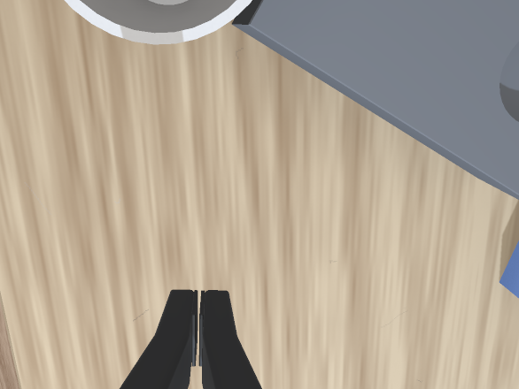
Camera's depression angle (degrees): 70 deg
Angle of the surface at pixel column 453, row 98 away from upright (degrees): 90 deg
